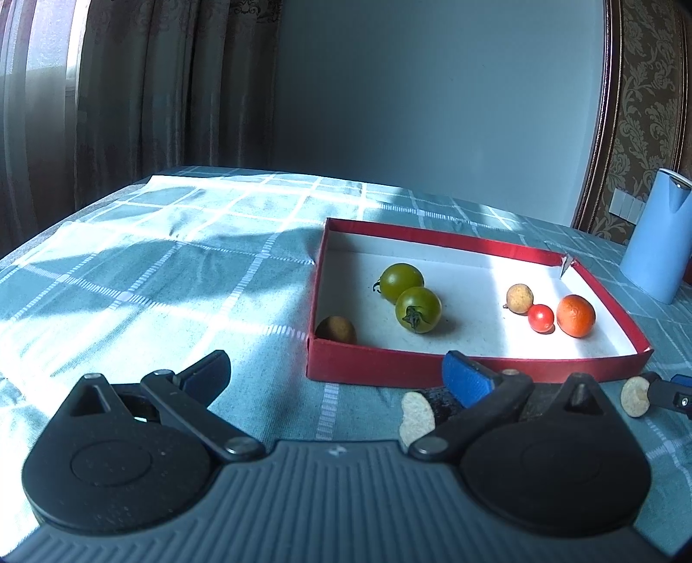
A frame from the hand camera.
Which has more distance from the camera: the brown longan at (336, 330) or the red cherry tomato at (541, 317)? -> The red cherry tomato
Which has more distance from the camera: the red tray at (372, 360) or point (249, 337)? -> Point (249, 337)
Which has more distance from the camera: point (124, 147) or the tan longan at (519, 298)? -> Point (124, 147)
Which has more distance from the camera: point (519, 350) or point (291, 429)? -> Point (519, 350)
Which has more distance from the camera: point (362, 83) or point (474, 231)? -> Point (362, 83)
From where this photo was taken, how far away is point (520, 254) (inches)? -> 13.5 inches
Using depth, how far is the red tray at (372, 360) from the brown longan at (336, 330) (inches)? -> 1.2 inches
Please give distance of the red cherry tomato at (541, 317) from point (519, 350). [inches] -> 1.7 inches
